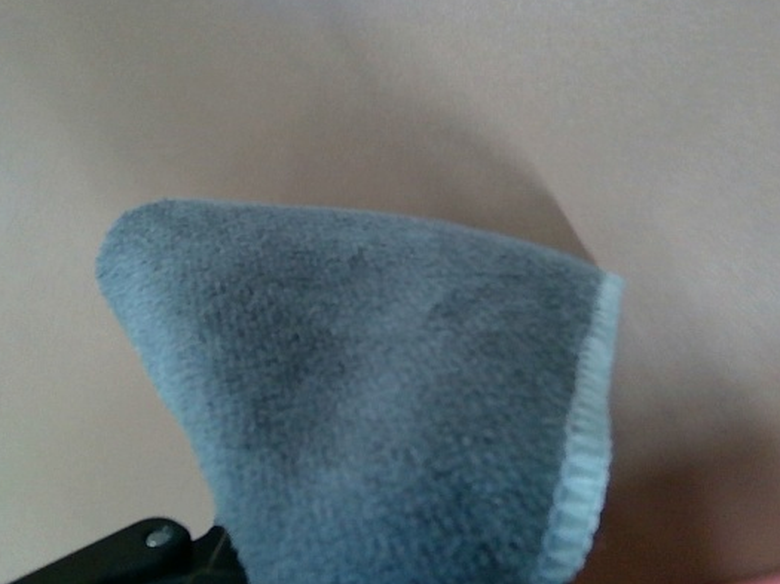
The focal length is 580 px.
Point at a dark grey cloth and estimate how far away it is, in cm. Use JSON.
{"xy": [384, 381], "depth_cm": 11.7}
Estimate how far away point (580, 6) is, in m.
0.17
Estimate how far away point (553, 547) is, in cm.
9.1
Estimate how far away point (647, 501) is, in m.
0.21
